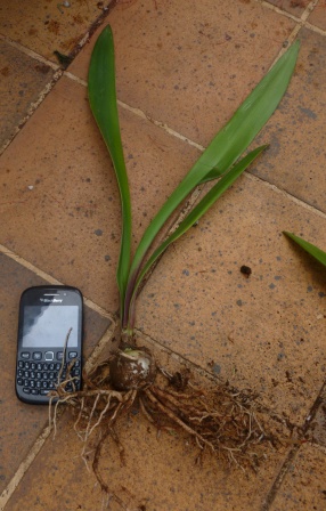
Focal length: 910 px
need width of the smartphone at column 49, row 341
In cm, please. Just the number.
5.8
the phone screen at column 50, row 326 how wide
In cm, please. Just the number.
5.1
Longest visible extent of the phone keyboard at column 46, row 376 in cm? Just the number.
5.7
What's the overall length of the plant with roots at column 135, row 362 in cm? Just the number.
43.1
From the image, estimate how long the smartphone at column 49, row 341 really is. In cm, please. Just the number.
10.9
